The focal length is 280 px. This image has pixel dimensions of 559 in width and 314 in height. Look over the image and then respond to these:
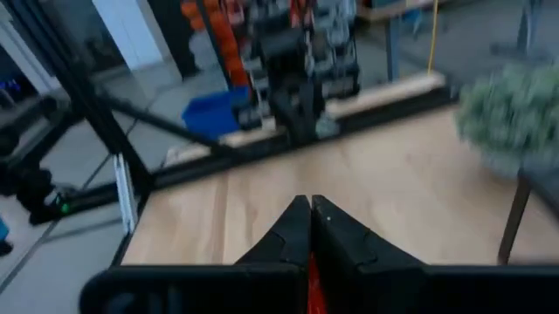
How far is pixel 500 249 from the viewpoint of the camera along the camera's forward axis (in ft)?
0.977

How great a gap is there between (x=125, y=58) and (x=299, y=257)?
5713 mm

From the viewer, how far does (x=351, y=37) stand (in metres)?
2.104

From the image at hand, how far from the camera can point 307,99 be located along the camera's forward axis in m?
0.383

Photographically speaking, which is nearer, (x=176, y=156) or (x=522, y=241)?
(x=522, y=241)

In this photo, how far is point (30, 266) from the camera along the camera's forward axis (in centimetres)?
176.0

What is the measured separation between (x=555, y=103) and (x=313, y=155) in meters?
0.366

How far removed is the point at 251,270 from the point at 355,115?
0.638 metres

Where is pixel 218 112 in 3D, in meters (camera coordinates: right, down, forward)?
(-0.482, -0.364, 2.191)

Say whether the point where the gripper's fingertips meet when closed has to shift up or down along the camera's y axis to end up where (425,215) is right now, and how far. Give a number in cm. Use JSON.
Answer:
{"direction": "down", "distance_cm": 6.0}

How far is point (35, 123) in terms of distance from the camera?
0.654 meters

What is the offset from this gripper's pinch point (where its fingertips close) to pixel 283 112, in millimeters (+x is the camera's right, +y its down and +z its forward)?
(-7, -82, 281)

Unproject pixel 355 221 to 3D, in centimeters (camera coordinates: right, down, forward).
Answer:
(2.1, 1.8, 8.0)

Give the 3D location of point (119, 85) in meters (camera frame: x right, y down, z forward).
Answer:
(-2.873, -1.313, 4.966)

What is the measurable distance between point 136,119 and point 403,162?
500 mm

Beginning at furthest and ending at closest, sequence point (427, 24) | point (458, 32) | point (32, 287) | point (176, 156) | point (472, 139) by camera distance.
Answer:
point (427, 24), point (458, 32), point (32, 287), point (176, 156), point (472, 139)

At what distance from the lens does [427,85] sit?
675 mm

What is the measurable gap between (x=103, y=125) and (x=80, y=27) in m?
5.400

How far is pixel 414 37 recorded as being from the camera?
364.6cm

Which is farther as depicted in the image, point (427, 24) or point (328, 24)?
point (427, 24)

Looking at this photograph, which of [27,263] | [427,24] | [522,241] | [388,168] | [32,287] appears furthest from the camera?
[427,24]

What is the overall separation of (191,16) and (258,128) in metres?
2.470

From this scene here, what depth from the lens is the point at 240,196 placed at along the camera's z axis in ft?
1.756

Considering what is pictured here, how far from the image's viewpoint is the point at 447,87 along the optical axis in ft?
2.076

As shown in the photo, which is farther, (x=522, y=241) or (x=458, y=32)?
(x=458, y=32)

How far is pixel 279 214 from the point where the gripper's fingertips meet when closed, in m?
0.368

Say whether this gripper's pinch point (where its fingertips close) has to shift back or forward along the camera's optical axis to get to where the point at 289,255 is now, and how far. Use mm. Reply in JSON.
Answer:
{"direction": "back", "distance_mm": 48}
